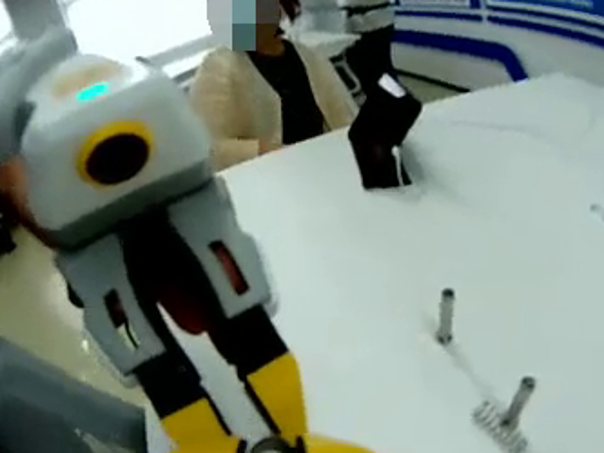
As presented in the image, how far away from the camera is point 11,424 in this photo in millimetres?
201

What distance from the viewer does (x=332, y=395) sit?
11.60 inches

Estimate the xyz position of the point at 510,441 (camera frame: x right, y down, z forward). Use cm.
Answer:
(16.1, 15.5, 22.1)

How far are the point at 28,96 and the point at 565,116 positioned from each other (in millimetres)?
865

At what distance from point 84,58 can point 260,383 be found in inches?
5.46

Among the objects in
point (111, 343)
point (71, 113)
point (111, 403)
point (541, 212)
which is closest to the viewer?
point (71, 113)

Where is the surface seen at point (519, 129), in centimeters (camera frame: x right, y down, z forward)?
(41.2, -18.9, 62.1)

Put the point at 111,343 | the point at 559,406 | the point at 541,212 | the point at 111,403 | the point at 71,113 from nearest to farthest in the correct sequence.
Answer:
the point at 71,113, the point at 111,343, the point at 559,406, the point at 111,403, the point at 541,212

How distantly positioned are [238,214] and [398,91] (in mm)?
311

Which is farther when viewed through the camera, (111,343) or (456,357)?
(456,357)

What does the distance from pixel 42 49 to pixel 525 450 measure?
0.365 meters

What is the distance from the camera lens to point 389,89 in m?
0.590

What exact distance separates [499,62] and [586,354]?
2.763 metres

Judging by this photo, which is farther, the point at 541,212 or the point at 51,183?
the point at 541,212

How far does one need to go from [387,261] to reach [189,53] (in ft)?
13.760

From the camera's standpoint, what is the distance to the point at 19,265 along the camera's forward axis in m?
2.352

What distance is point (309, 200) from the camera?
0.564 metres

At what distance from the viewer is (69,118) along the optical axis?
0.323ft

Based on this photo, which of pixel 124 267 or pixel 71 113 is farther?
pixel 124 267

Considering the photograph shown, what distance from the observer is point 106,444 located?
0.895ft

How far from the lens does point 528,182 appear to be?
1.580ft

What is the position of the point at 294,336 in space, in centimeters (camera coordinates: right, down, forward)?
(-0.6, 10.6, 35.8)

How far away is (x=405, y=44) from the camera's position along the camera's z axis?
131.98 inches
